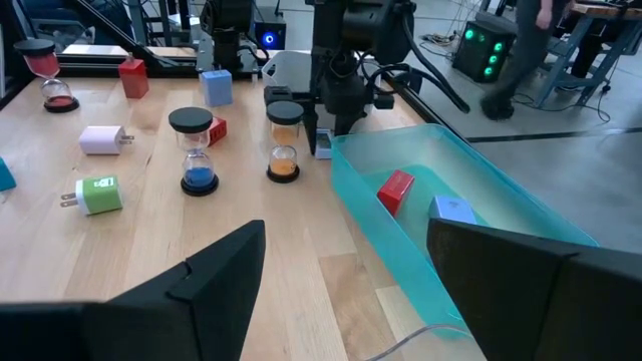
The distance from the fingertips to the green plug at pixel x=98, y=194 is 345 millimetres.
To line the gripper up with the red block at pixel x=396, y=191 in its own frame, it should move 78 millimetres right and 90 millimetres down.
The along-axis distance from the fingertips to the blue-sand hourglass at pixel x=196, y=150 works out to 272 millimetres.
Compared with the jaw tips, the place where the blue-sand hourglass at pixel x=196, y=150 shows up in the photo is higher.
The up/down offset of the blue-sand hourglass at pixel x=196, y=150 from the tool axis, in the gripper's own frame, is 48 millimetres down.
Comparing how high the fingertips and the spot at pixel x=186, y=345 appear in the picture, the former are higher.
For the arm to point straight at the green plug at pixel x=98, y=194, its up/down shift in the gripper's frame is 82 millimetres down.
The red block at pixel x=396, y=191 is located 281 millimetres from the end effector's fingertips.
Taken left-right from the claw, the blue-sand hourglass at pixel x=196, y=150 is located 156 millimetres left.
